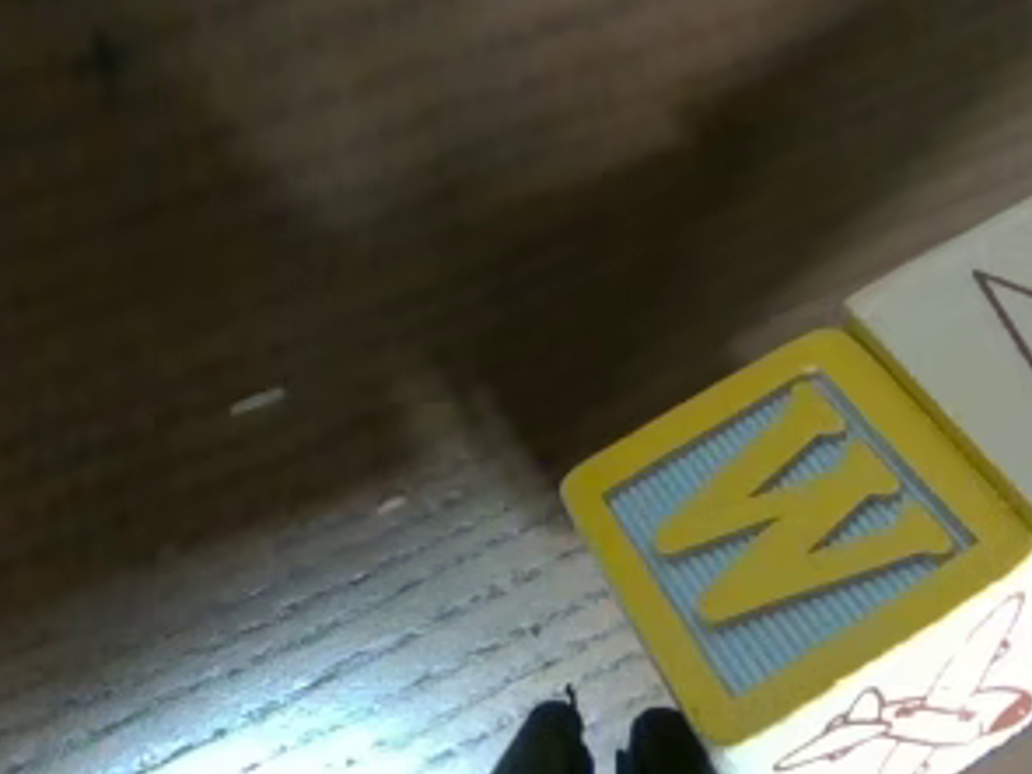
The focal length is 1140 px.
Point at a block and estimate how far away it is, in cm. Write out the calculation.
Location: (823, 565)
Edges: (665, 682), (989, 487)
Apparent size = √((989 − 665)² + (682 − 487)²) = 378 px
Actual size ≈ 2.9 cm
Distance from the camera = focal length × actual size ÷ apparent size = 1140 × 2.9 ÷ 378 = 8.7 cm
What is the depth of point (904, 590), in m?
0.085
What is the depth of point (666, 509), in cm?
9.4
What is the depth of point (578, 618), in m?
0.131
